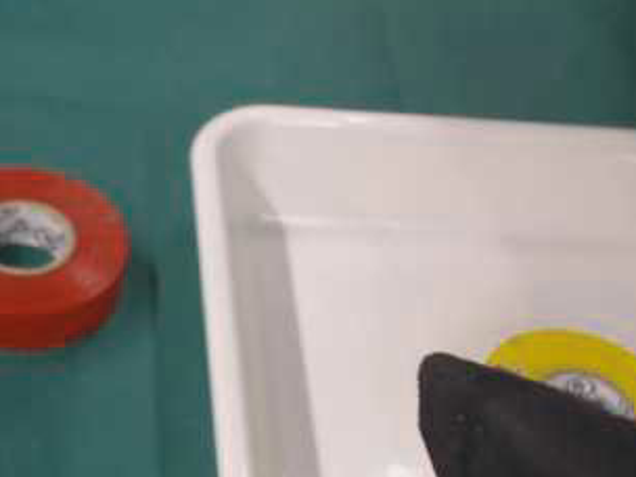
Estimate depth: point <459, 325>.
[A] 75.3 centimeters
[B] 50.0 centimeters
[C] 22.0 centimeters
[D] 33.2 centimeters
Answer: [B]
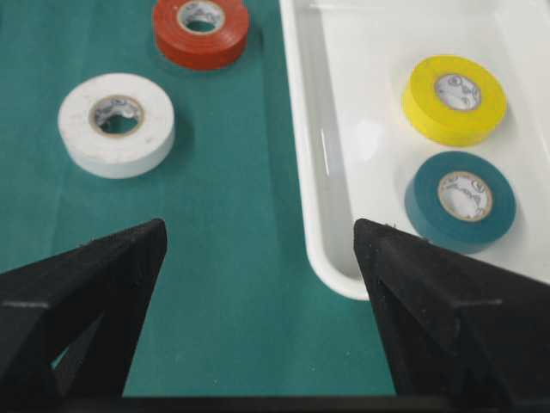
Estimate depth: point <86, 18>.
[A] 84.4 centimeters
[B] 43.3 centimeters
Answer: [B]
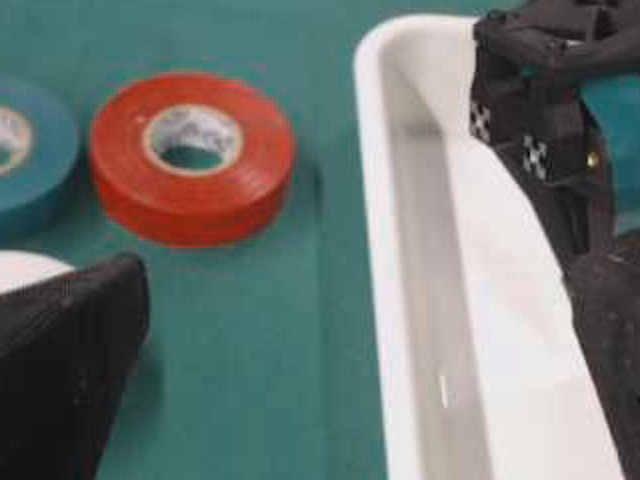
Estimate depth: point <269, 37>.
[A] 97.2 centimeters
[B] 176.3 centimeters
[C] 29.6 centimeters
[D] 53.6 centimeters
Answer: [D]
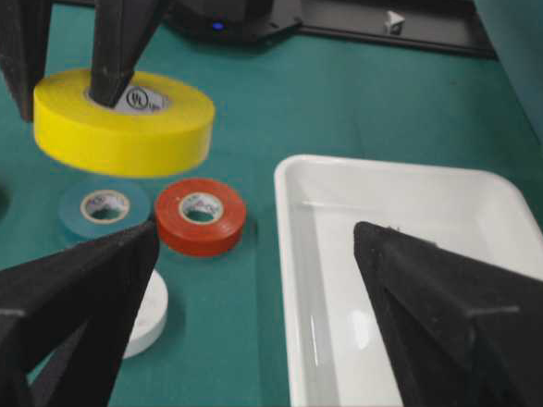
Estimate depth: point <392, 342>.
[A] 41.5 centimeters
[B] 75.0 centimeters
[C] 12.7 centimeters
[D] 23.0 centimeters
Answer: [C]
